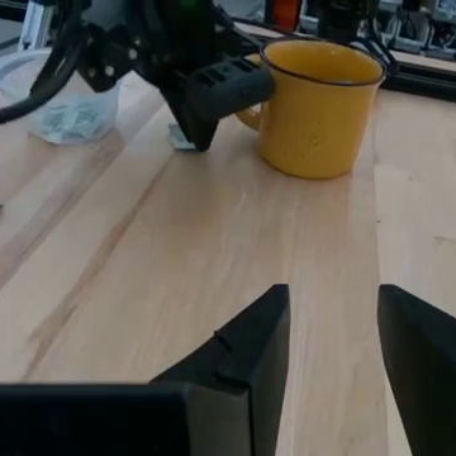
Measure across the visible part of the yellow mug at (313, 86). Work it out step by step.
True size: about 12.7 cm
Edge pixels: (284, 171), (329, 41)
Apparent size = sqrt((329 - 284)^2 + (171 - 41)^2) = 138 px
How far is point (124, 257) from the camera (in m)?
0.279
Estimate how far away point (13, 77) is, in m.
0.344
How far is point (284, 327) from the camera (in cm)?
8.9
